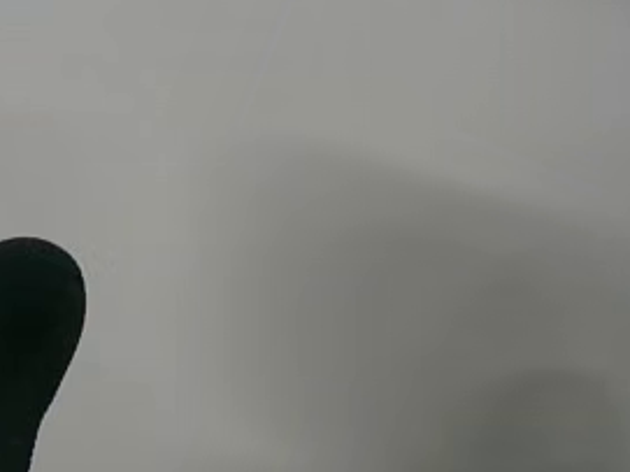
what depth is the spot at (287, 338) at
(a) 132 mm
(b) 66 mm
(a) 132 mm
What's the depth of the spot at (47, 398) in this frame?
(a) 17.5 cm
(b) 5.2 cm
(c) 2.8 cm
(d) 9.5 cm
(d) 9.5 cm
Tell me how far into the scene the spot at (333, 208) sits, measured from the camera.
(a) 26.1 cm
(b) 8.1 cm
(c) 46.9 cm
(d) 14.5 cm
(d) 14.5 cm
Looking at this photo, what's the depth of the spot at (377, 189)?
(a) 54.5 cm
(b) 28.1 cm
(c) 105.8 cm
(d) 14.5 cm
(d) 14.5 cm
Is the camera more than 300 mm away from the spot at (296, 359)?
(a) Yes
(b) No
(b) No
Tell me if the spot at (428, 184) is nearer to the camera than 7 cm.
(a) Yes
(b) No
(b) No
